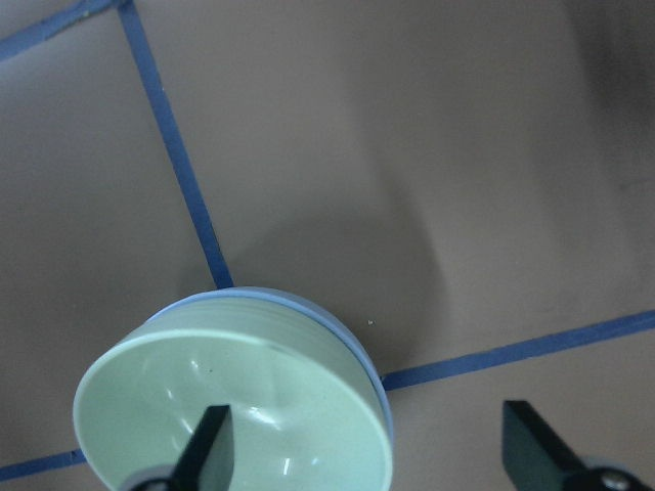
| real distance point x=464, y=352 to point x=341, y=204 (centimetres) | 10.2 |
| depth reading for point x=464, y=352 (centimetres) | 25.3 |
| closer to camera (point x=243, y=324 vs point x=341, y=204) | point x=243, y=324 |
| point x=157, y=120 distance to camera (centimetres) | 25.3 |
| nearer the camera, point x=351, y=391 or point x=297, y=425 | point x=351, y=391 |
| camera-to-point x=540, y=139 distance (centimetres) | 22.7 |
